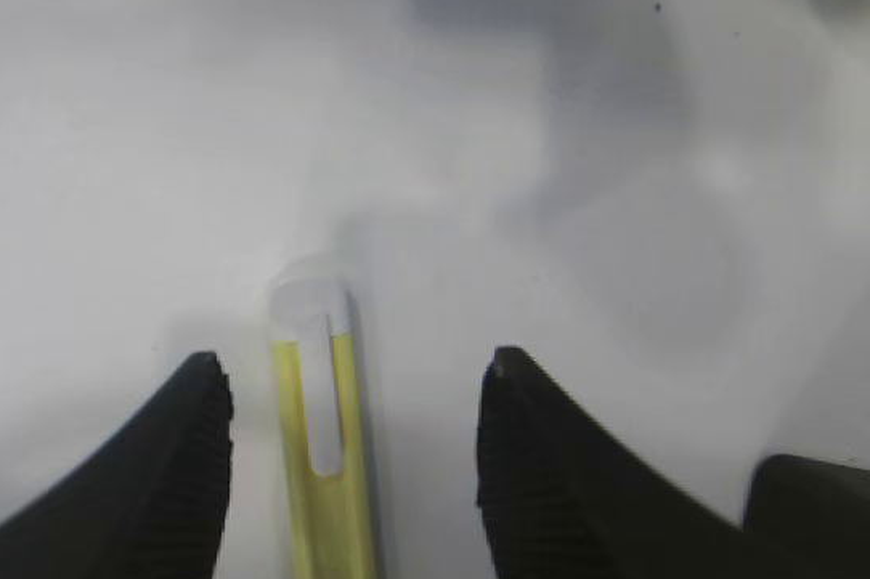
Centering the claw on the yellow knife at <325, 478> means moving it 0.5 cm left and 3.5 cm down.
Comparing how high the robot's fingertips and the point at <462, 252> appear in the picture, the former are lower.
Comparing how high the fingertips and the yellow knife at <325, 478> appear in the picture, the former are higher.
